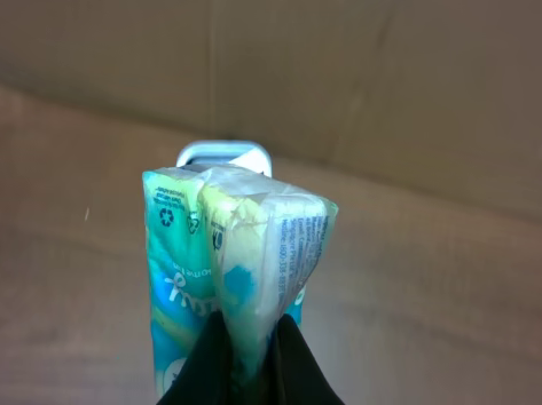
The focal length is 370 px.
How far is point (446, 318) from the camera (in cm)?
38.3
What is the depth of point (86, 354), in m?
0.337
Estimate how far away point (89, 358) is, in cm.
33.6
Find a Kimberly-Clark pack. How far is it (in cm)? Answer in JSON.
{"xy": [238, 227], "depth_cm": 7.8}
